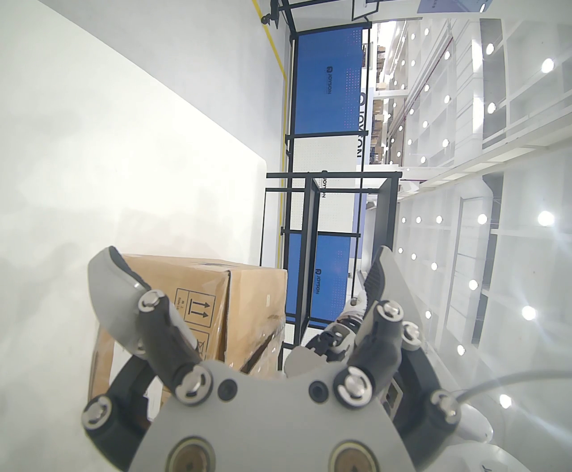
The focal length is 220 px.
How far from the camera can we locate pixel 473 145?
335.3 centimetres

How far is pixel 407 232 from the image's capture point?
5.388 metres

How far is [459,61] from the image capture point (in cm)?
329.5

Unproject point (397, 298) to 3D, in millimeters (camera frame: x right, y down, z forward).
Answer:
(56, 26, 94)

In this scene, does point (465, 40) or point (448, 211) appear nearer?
point (465, 40)

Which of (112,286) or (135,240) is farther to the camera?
(135,240)

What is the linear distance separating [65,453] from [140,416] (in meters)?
0.302

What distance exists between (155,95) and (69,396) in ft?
1.274

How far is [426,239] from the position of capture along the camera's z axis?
194.54 inches

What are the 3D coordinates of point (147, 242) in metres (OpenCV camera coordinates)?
(-0.184, 0.004, 0.309)

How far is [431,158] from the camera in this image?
4.369 m

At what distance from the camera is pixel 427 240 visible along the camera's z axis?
4.887m

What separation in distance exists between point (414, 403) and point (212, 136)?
480 millimetres

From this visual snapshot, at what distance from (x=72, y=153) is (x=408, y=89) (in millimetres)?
6033

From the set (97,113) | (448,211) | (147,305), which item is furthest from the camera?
(448,211)

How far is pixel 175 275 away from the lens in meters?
0.235

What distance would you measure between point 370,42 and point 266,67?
1672mm

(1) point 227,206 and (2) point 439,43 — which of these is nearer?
(1) point 227,206

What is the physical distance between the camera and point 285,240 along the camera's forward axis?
3.331m

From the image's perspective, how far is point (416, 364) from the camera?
7.4cm

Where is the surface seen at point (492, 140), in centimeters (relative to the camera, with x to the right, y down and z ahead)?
(339.6, -154.3, 305.5)

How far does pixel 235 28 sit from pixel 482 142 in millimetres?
4071

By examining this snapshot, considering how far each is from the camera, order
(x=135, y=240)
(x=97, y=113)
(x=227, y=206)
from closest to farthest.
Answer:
(x=97, y=113)
(x=135, y=240)
(x=227, y=206)
